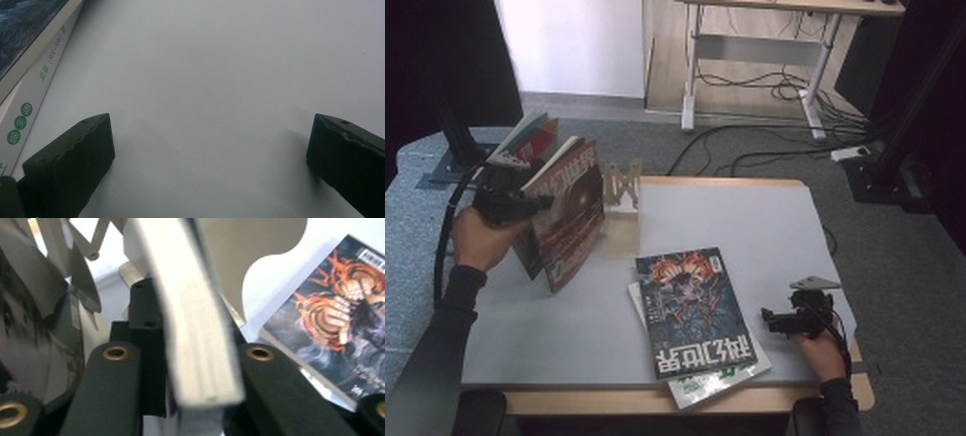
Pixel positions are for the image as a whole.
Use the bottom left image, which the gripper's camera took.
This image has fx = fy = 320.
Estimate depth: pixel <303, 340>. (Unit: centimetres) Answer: about 32.9 cm
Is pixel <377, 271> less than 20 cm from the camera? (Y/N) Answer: N
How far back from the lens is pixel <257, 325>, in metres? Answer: about 0.357 m
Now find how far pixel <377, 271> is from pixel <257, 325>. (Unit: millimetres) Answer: about 152 mm
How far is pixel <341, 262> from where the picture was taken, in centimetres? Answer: about 38.2 cm
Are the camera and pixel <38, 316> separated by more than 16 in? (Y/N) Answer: N
